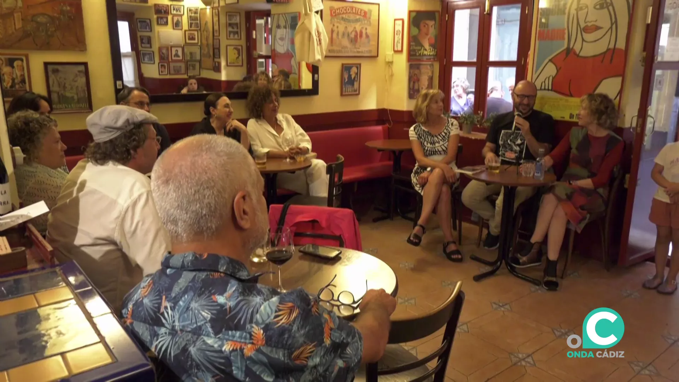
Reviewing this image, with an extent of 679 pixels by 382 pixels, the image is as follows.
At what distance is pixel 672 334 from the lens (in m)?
2.98

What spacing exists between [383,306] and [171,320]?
2.00ft

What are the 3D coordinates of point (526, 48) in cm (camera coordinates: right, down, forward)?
(171, -130, 459)

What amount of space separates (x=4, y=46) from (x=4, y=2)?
292mm

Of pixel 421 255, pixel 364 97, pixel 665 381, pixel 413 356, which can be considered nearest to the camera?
pixel 413 356

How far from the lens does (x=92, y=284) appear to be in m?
1.22

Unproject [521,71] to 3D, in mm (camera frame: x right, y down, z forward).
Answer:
(1683, -1110, 4652)

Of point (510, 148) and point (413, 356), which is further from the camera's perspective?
point (510, 148)

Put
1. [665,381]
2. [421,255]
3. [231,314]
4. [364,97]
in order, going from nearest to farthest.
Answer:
1. [231,314]
2. [665,381]
3. [421,255]
4. [364,97]

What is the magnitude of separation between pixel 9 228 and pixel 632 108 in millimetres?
4064

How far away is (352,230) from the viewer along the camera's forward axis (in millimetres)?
2328

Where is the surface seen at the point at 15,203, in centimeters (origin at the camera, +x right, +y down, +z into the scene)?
(-138, 5, 214)

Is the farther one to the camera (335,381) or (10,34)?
(10,34)

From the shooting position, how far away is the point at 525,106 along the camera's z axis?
418 cm

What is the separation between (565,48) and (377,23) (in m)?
2.06

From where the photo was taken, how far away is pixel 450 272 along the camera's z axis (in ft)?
12.7

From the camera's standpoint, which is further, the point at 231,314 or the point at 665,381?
the point at 665,381

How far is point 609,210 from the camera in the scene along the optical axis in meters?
3.83

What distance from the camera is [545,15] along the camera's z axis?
429 centimetres

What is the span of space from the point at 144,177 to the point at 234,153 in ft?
2.64

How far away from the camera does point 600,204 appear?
3.75 meters

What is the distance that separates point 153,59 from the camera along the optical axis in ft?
14.2

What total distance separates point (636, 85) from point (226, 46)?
348 centimetres
